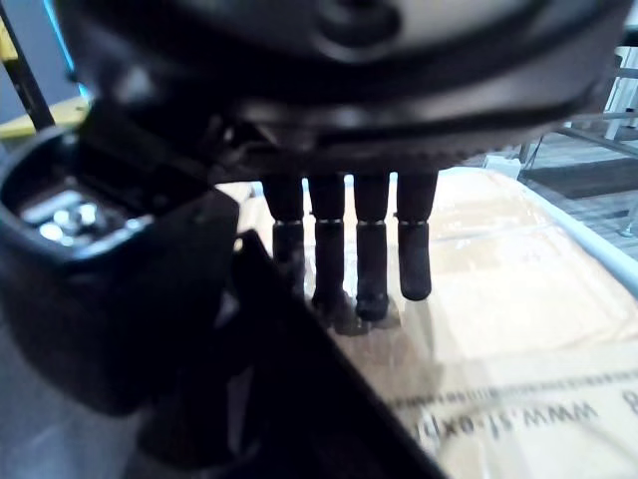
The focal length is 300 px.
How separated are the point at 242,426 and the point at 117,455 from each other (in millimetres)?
48

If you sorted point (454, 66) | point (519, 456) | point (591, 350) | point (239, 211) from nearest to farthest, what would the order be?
1. point (454, 66)
2. point (239, 211)
3. point (519, 456)
4. point (591, 350)

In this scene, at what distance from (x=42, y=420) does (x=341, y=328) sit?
114 mm

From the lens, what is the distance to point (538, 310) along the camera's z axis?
14.8cm

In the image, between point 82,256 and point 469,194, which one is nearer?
point 82,256

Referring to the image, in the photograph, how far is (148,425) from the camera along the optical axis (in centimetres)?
8.7

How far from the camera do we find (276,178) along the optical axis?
3.30 inches

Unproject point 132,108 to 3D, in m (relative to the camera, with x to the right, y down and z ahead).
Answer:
(-0.033, -0.024, 0.052)

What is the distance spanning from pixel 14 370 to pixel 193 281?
0.390 feet

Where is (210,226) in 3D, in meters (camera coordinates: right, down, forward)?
(-0.024, -0.004, 0.064)

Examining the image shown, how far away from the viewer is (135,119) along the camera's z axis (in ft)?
0.177

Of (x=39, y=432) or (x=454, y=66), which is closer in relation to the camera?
(x=454, y=66)

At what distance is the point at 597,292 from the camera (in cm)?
15.6

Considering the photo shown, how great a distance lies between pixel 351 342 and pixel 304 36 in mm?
119

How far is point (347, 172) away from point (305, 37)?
0.099ft

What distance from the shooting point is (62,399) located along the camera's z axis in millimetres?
109

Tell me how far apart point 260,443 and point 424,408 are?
0.201ft

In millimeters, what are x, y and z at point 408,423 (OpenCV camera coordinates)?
(28, 60, 102)

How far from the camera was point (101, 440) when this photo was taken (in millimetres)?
105

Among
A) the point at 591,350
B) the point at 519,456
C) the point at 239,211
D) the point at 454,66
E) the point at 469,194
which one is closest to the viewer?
the point at 454,66

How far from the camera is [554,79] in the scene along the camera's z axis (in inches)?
1.89

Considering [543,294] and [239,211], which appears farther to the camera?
[543,294]

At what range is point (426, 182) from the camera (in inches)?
3.83
